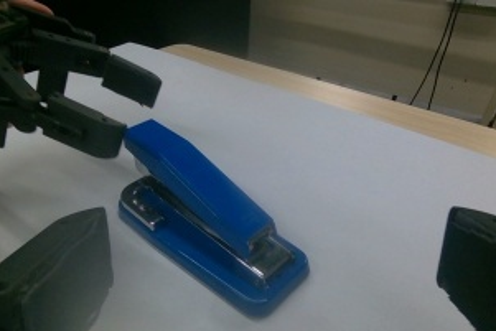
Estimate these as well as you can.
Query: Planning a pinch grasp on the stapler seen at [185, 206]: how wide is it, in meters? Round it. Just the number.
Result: 0.06
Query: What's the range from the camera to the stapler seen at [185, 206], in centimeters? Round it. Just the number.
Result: 22
